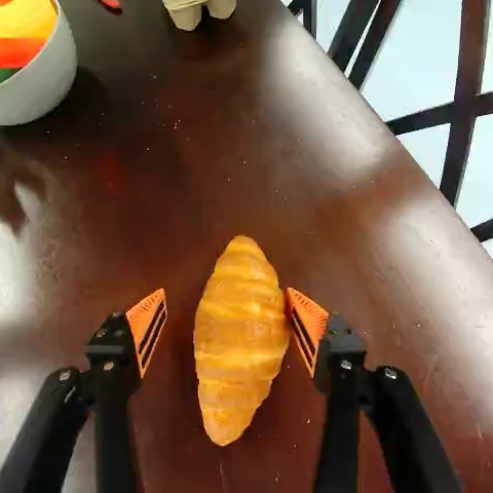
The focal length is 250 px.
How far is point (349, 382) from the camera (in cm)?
11.1
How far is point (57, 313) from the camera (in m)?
0.220
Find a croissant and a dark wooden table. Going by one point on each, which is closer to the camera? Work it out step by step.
Croissant: pixel (240, 338), depth ~ 15.6 cm
Dark wooden table: pixel (370, 258), depth ~ 20.2 cm
Compare the depths: 15.6 < 20.2
Answer: croissant
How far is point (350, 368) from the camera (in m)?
0.120
